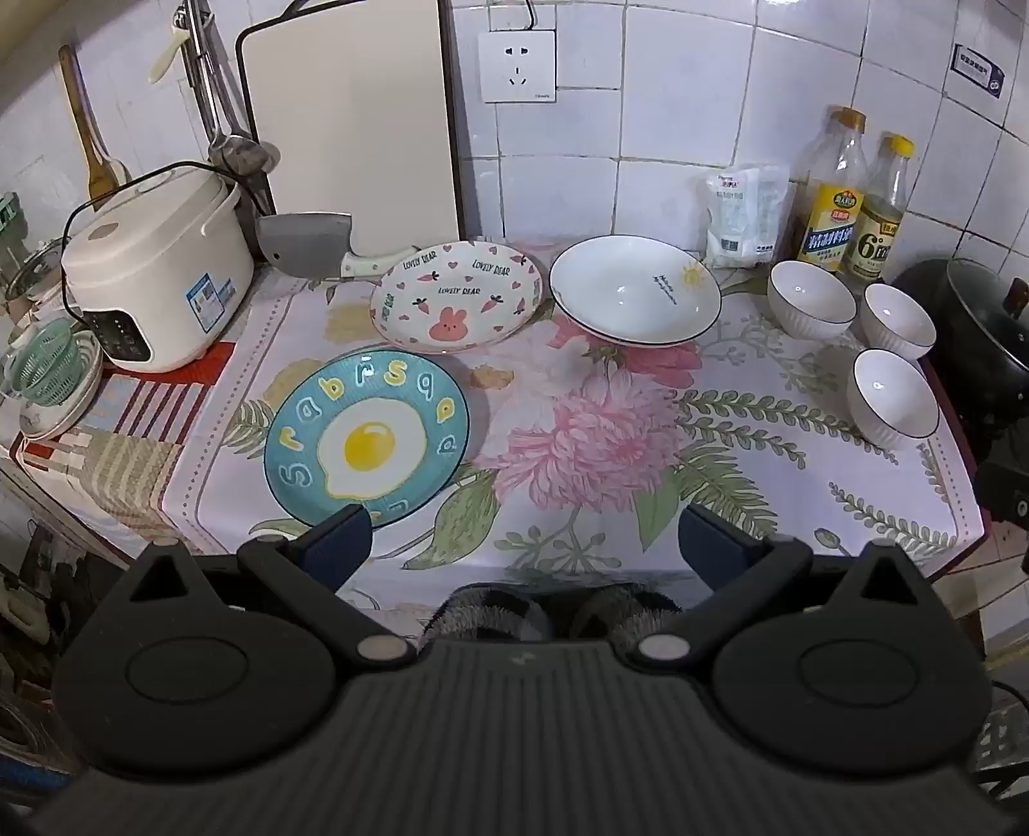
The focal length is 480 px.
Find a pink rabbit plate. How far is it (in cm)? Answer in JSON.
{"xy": [462, 294], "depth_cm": 58.0}
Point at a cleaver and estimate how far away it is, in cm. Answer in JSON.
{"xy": [309, 245], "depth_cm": 60.7}
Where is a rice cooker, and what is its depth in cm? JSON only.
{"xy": [159, 274], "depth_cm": 42.8}
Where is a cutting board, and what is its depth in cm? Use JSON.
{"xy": [345, 85], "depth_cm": 46.3}
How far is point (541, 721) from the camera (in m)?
0.047
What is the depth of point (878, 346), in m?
0.482
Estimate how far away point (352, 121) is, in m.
0.497
